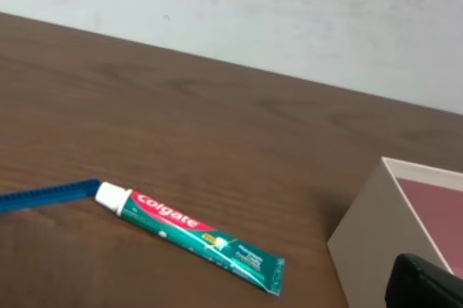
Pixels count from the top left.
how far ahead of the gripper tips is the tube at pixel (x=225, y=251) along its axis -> Around 17.1cm
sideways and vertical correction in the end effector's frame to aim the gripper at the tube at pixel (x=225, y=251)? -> Right: 4.1cm; down: 14.6cm
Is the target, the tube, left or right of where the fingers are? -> Right
